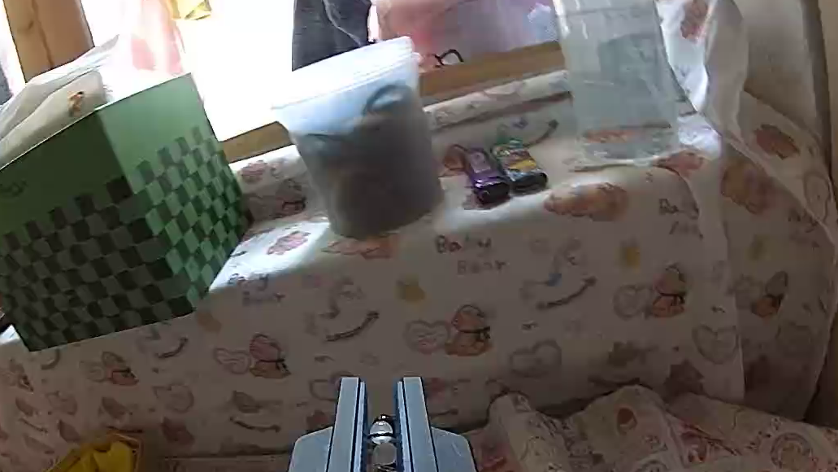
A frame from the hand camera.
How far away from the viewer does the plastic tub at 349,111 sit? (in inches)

approx. 10.5 inches

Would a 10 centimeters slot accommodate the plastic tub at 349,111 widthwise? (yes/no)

yes

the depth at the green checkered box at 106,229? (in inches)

approx. 10.3 inches

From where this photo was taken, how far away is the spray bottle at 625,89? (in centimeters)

approx. 27.7 centimeters

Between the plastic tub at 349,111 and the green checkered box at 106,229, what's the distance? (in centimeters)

approx. 15.7 centimeters

